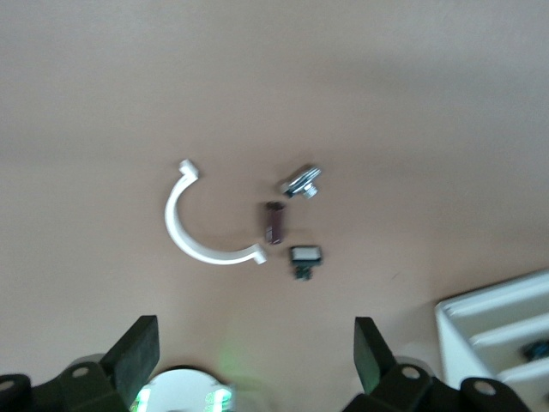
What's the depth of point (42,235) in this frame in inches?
About 20.1 inches
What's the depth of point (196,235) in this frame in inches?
About 20.8 inches
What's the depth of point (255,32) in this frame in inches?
About 15.7 inches
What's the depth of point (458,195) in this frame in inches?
About 20.8 inches
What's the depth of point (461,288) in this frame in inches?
About 24.6 inches
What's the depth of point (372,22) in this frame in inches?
About 15.9 inches
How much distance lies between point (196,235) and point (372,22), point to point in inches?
About 15.2 inches
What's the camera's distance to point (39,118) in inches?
About 16.9 inches
